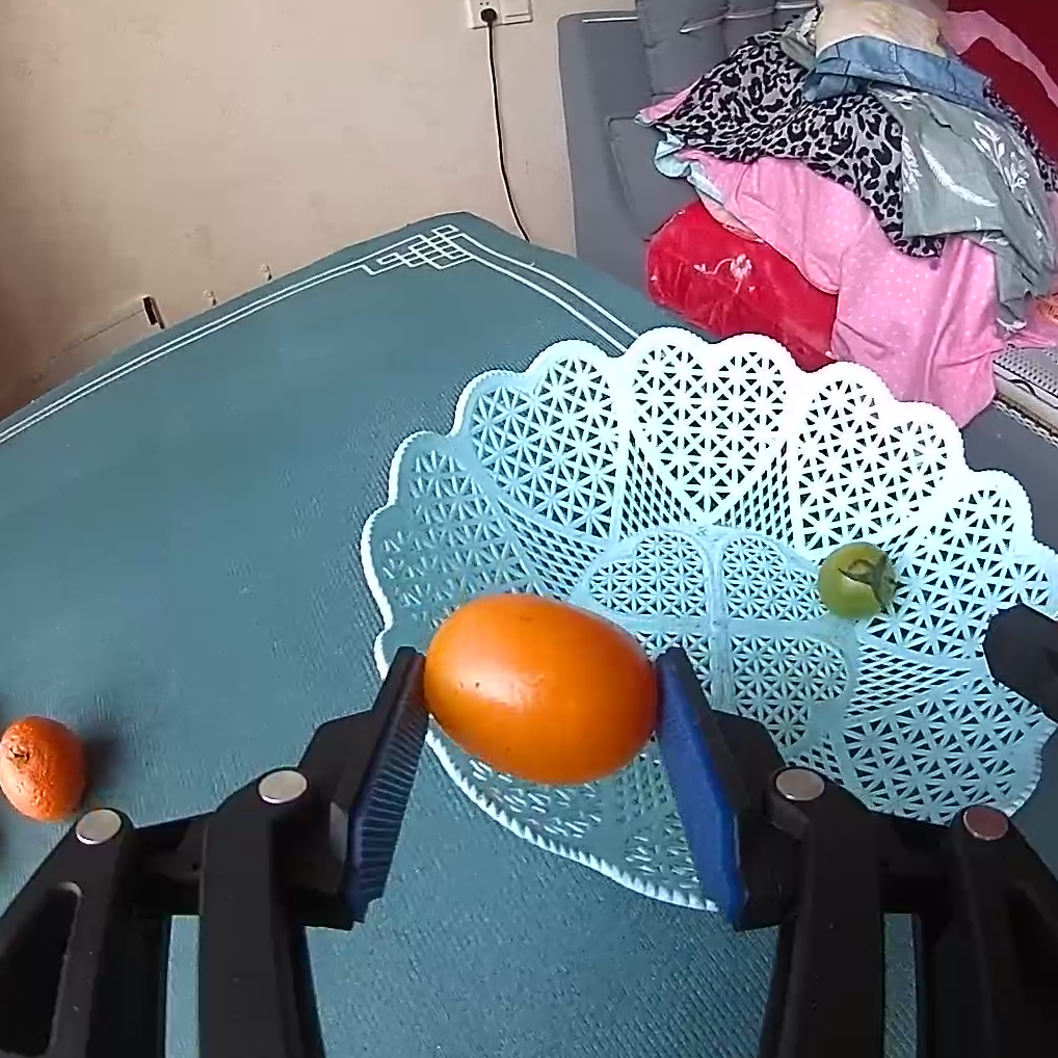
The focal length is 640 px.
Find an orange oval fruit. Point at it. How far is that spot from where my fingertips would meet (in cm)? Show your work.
Where the fingertips would meet: at (534, 674), depth: about 13.1 cm
Orange oval fruit: at (540, 688), depth: about 10.2 cm
Ahead = object depth - fingertip depth = 10.2 - 13.1 = -2.9 cm
Right of the fingertips: about 0.1 cm
Down from the fingertips: about -0.5 cm
Distance = sqrt(ahead^2 + right^2 + down^2) = sqrt((-2.9)^2 + 0.1^2 + (-0.5)^2) = 2.9 cm
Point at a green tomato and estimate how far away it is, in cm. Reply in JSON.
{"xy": [857, 579], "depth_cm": 19.5}
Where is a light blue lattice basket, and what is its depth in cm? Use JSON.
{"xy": [959, 719], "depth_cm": 15.0}
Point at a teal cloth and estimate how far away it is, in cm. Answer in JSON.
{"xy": [149, 491], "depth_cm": 29.2}
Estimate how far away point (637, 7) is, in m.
1.21
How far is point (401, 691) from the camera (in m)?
0.10
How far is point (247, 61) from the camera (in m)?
0.98
